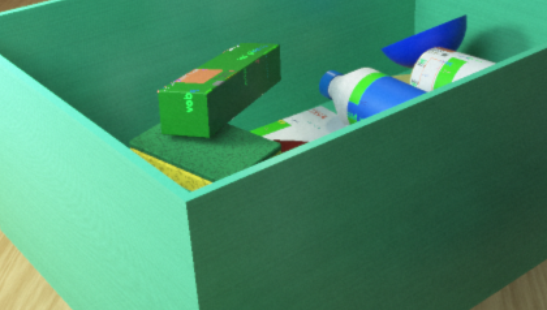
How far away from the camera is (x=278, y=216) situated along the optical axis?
521 millimetres

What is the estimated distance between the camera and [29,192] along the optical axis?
72.6 cm

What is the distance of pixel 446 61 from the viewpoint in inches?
34.63

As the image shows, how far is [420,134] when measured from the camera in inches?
22.79

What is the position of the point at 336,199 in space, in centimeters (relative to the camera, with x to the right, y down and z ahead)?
(4.2, 3.0, 54.9)

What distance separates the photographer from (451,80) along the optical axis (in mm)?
863

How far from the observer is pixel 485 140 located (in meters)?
0.63

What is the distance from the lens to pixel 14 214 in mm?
792

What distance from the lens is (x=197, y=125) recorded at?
68.0cm

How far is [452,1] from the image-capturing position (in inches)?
41.52
